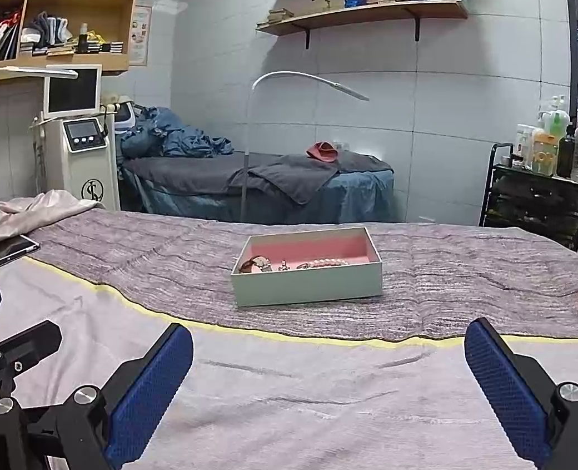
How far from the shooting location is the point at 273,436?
0.231m

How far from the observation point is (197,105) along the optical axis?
2.623m

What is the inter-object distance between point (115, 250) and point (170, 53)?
9.288ft

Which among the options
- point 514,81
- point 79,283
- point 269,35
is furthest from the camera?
point 269,35

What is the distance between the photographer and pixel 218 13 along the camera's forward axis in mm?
2237

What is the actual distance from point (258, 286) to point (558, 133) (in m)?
1.021

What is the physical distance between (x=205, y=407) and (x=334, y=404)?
0.365 ft

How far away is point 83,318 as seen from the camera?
39.5cm

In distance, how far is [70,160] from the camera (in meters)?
1.372

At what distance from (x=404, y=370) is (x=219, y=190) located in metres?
1.202

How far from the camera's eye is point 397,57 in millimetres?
1443

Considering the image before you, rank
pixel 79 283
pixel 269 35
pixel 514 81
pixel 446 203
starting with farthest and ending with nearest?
1. pixel 269 35
2. pixel 446 203
3. pixel 514 81
4. pixel 79 283

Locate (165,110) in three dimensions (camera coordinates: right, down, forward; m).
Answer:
(-0.843, -0.814, 2.078)

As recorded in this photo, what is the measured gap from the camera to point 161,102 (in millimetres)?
2845

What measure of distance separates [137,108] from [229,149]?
1.195 metres

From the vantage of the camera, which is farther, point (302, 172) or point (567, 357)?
point (302, 172)

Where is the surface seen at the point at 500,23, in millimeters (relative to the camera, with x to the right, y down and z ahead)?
(888, -923, 1054)

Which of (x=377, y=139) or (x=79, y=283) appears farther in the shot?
(x=377, y=139)

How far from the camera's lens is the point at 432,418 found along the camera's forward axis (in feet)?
0.732

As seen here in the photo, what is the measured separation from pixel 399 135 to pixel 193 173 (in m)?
1.008

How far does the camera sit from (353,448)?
0.211 meters

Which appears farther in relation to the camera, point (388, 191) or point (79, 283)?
point (388, 191)

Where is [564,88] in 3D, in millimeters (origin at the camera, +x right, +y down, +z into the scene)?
(1104, -603, 953)
